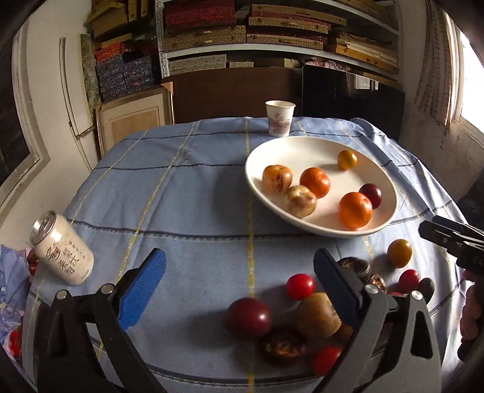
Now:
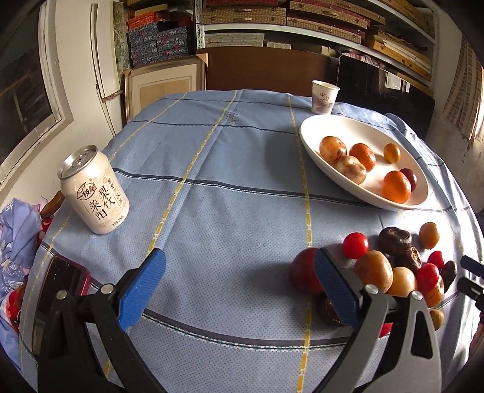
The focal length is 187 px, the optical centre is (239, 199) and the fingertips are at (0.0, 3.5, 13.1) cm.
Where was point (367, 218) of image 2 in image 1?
[321, 249]
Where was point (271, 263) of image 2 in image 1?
[212, 311]
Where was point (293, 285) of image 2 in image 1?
[232, 331]
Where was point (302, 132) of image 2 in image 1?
[247, 166]
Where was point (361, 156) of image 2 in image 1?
[311, 182]
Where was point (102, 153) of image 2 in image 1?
[61, 217]
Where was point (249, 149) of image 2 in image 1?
[198, 191]
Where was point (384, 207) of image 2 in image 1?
[340, 236]
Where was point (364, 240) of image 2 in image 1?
[309, 281]
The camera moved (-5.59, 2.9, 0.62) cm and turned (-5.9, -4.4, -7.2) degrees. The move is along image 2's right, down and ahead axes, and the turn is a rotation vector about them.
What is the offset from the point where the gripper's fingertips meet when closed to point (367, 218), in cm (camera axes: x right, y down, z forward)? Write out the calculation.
Same point in image 1: (321, 249)
Lens distortion: too large to triangulate
Estimated depth ≈ 19.5 cm
Right of the camera ≈ 16.3 cm
Down from the camera ≈ 2.4 cm
From the fingertips = (right, down, depth) − fingertips = (16.3, 2.4, 19.5) − (0.0, 3.5, 13.1) = (16.3, -1.1, 6.4) cm
Between the fingers? no
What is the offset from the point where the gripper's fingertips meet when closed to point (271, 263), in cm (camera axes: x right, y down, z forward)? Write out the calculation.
Same point in image 1: (212, 311)
Lens distortion: too large to triangulate
Estimated depth ≈ 16.3 cm
Right of the camera ≈ 3.0 cm
Down from the camera ≈ 5.9 cm
From the fingertips = (right, down, depth) − fingertips = (3.0, 5.9, 16.3) − (0.0, 3.5, 13.1) = (3.0, 2.4, 3.2) cm
Between the fingers? no
